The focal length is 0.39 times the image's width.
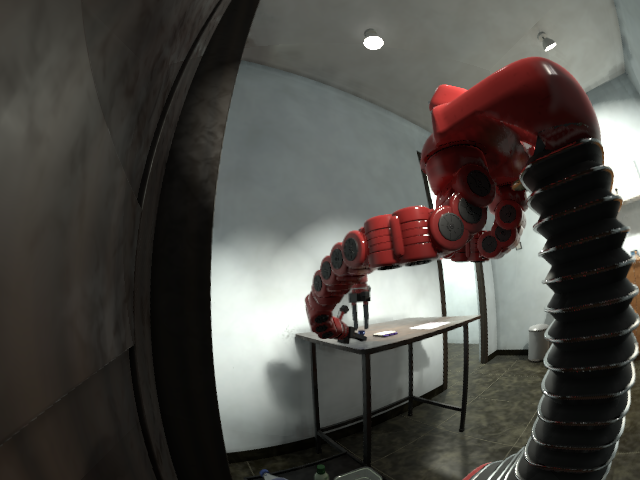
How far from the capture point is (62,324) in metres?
0.06

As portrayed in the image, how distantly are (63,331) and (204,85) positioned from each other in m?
0.49

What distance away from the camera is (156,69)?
0.547 ft

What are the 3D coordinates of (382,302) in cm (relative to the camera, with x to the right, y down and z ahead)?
(42.3, 42.3, 162.8)

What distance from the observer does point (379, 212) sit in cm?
180.7

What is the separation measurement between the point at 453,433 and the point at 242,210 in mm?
1837

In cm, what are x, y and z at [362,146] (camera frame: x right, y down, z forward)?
(34.2, -75.2, 190.2)

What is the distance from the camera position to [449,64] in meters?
1.57

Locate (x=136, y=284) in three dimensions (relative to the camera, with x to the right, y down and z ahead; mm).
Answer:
(-187, 45, 206)

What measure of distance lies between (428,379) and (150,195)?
215.5cm

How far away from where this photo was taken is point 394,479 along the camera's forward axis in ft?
2.48

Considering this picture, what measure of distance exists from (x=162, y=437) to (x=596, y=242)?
70.5 centimetres

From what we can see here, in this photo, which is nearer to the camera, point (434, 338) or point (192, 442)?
point (192, 442)

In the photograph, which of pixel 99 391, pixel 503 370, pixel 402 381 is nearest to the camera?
pixel 99 391

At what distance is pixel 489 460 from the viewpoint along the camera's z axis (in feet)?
2.23

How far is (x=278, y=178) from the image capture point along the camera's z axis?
147.2 centimetres

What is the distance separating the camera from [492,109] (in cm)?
31.6

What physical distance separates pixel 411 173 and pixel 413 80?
0.88 m

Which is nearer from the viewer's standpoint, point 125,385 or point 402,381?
point 125,385

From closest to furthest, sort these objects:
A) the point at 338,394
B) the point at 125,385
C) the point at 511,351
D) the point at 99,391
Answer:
the point at 99,391, the point at 125,385, the point at 338,394, the point at 511,351

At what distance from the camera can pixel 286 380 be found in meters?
1.20

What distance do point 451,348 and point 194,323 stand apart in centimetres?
392.1

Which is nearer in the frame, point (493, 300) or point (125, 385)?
point (125, 385)
